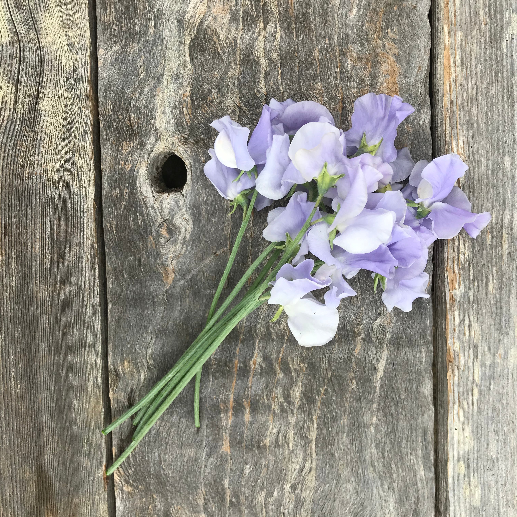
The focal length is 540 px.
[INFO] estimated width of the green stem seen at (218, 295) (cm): 0.3
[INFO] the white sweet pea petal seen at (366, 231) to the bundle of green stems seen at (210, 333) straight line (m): 0.118
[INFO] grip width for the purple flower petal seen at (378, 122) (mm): 30
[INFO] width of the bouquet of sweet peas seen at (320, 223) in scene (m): 0.148
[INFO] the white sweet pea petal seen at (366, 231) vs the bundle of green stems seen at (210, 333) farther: bundle of green stems
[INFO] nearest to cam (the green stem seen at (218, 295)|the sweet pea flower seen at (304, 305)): sweet pea flower
